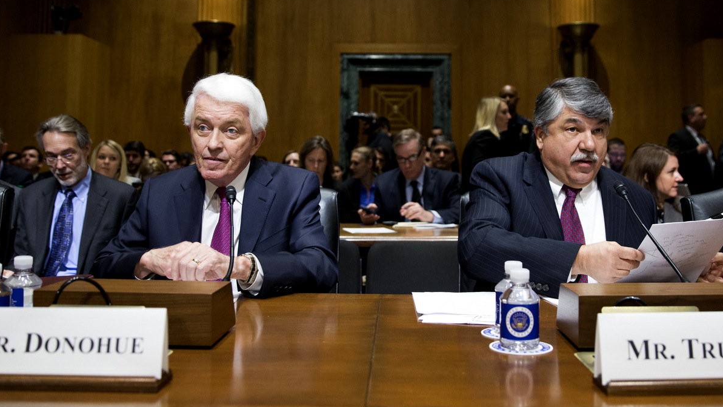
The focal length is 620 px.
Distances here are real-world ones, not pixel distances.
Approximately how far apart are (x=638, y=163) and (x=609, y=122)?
1.54 metres

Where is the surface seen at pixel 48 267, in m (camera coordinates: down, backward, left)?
(0.26, -2.55, 1.25)

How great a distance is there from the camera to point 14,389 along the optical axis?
0.85 meters

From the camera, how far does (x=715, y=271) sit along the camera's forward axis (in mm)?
1424

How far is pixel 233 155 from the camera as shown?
1782mm

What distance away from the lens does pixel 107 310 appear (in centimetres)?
87

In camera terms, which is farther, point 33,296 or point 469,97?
point 469,97

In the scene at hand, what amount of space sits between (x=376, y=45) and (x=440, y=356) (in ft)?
22.1

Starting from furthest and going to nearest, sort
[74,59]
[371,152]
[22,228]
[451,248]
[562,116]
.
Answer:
[74,59] → [371,152] → [451,248] → [22,228] → [562,116]

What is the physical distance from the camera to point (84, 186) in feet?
9.02

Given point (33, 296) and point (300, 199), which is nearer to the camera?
point (33, 296)

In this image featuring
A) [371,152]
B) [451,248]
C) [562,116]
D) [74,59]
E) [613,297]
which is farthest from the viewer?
[74,59]

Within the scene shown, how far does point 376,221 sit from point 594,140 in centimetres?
248

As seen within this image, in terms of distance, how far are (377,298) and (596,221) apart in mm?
733

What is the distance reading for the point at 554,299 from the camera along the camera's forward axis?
4.89 feet

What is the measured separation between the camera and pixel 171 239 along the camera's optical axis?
1763mm

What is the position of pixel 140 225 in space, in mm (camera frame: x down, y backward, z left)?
(64, -1819, 632)

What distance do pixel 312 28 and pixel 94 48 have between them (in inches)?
95.9

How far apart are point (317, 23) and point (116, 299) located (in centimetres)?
677

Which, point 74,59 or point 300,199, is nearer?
point 300,199

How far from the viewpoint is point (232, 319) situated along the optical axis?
1178mm

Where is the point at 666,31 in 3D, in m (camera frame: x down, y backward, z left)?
(-2.04, -7.24, -3.63)

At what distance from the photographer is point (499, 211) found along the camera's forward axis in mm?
1801
